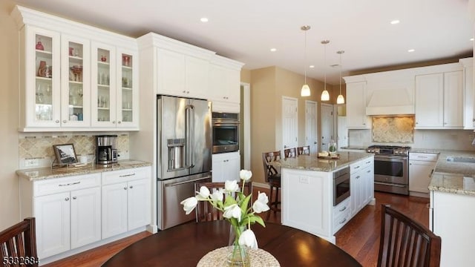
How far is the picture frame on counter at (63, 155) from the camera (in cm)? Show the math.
Edge pixels: (54, 155), (75, 152)
Real span ≈ 25.0 cm
Span in pixels = sqrt((75 - 54)^2 + (155 - 152)^2) = 21 px
Focal length ≈ 270 px
Distance from the camera = focal length * real span / span in pixels = 270 * 25.0 / 21 = 321.4 cm
